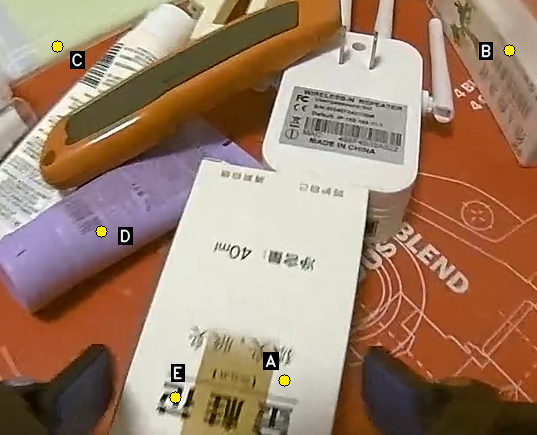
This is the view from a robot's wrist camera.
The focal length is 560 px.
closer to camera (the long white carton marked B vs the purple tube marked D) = The purple tube.
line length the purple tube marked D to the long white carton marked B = 190 millimetres.
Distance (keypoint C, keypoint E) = 215 millimetres.
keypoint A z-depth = 148 millimetres.
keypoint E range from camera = 143 millimetres.
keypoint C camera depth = 279 millimetres.
